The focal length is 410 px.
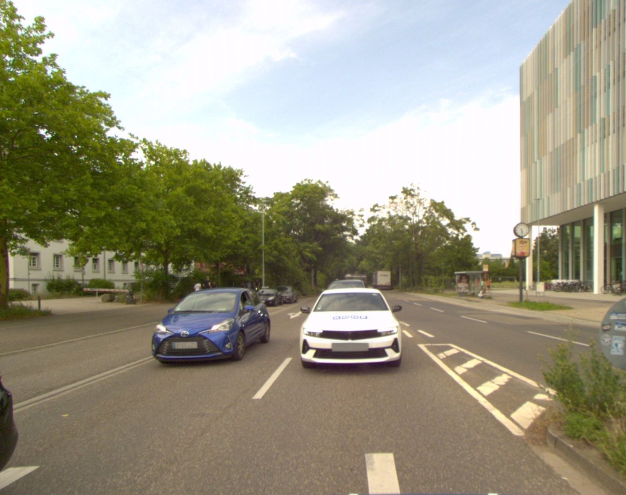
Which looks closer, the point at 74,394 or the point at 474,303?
the point at 74,394

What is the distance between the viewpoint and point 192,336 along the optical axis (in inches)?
312

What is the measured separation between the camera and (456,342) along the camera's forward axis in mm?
10527

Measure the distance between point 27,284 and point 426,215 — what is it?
53588 millimetres

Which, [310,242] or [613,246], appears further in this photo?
[310,242]

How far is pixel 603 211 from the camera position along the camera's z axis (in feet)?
112

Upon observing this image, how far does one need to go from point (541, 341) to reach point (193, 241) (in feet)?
75.4

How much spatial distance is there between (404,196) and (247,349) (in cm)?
5462

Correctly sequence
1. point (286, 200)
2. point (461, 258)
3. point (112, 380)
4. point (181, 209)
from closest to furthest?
point (112, 380), point (181, 209), point (286, 200), point (461, 258)

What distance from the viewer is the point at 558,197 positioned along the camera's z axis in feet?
133

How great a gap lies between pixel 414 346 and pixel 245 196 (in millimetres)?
40560

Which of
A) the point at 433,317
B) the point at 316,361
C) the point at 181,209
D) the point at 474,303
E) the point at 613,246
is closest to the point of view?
the point at 316,361

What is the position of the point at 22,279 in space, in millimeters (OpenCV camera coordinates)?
(-24480, 2932, 37905)

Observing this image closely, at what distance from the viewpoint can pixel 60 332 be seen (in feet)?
46.7

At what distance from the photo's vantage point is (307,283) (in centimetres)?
4895

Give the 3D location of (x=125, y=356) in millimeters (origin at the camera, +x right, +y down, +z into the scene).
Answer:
(-4438, 2644, 10209)

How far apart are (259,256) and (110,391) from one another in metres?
31.8

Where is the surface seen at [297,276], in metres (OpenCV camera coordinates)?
(-1.42, 3.16, 44.35)

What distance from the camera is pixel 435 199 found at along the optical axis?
62.6 meters

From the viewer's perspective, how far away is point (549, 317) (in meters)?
18.0

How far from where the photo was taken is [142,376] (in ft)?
26.3

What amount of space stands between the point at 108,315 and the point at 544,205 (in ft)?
140

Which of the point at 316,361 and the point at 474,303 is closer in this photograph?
the point at 316,361
